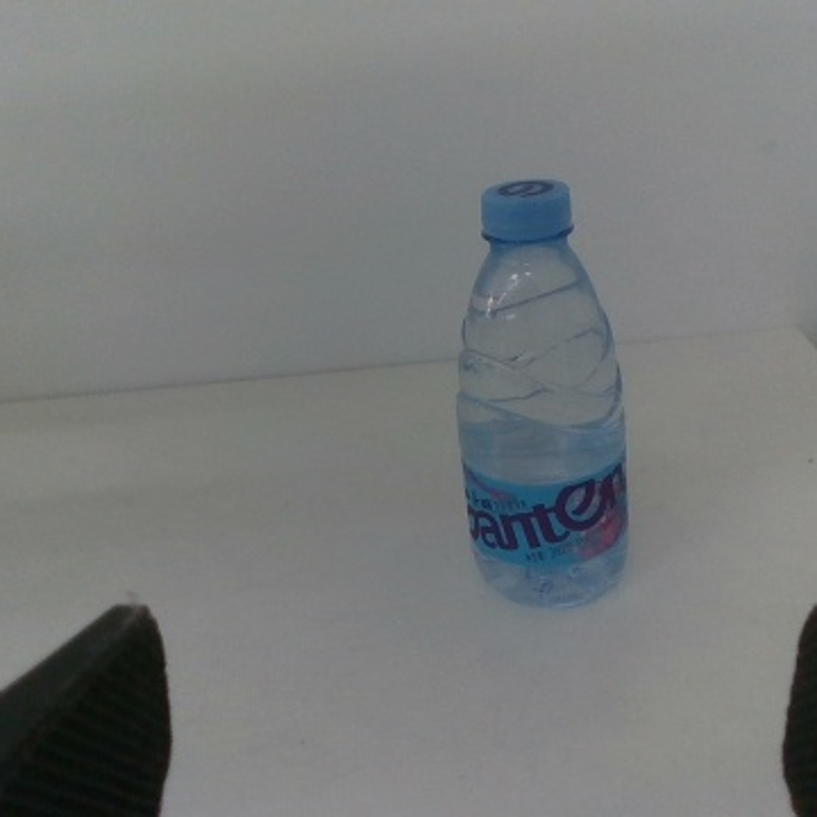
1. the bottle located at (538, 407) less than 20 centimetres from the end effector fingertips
no
